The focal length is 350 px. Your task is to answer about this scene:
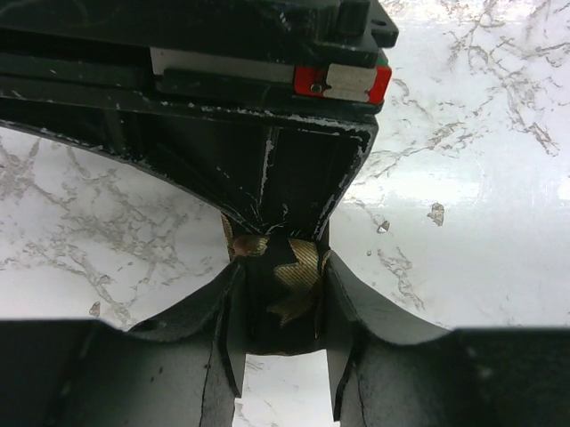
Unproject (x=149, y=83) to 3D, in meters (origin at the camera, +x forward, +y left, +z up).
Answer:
(0.072, 0.029, 0.027)

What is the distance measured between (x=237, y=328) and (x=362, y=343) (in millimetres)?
45

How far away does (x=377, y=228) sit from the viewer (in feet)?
0.535

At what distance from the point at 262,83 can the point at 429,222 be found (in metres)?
0.116

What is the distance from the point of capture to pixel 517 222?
162mm

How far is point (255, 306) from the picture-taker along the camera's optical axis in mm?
123

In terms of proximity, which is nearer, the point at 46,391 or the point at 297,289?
the point at 46,391

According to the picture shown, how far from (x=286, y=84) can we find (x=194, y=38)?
0.072 ft

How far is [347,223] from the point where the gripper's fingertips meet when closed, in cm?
3.5

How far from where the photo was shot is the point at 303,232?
0.121 metres

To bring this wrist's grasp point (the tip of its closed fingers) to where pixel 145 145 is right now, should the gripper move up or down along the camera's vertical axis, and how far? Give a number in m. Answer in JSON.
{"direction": "up", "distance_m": 0.037}

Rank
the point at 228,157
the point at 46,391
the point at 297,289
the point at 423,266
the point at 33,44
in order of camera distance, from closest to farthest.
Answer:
the point at 46,391
the point at 33,44
the point at 228,157
the point at 297,289
the point at 423,266

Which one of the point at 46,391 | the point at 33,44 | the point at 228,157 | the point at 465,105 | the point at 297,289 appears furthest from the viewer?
the point at 465,105

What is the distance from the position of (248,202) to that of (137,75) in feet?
0.166

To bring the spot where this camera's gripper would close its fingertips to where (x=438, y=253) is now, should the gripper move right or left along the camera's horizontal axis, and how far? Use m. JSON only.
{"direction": "right", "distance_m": 0.073}

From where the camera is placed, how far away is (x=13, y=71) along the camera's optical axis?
6.8 centimetres

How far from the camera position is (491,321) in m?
0.177

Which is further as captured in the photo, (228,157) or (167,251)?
(167,251)

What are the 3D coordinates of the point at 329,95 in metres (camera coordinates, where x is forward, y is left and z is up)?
(0.076, -0.009, 0.026)

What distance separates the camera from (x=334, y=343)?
0.307 feet

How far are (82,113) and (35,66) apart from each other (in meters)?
0.015

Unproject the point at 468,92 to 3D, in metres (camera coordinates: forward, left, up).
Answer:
(0.146, -0.075, 0.052)

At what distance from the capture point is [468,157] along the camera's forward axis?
0.153 metres

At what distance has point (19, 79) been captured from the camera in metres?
0.069

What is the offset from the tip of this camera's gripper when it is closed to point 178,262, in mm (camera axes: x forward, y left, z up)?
(19, 52, -5)

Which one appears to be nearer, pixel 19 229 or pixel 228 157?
pixel 228 157
